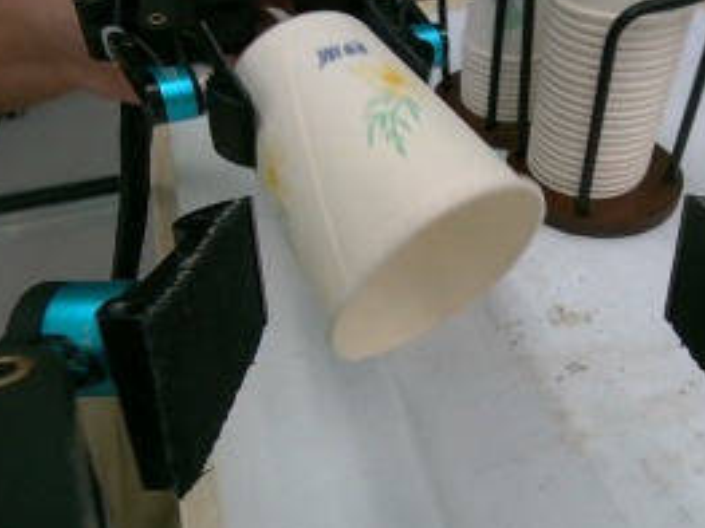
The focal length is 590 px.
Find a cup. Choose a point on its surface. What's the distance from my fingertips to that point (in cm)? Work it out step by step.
Where the fingertips would meet: at (466, 298), depth ≈ 11.2 cm
Cup: at (411, 215), depth ≈ 12.8 cm
Forward = object depth - fingertip depth = 12.8 - 11.2 = 1.6 cm
Right of the fingertips ≈ -1.1 cm
Down from the fingertips ≈ -1.7 cm
Total distance = sqrt(forward^2 + right^2 + down^2) = sqrt(1.6^2 + (-1.1)^2 + (-1.7)^2) = 2.6 cm
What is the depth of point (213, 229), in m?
0.09
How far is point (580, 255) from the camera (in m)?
0.32
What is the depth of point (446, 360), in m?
0.27
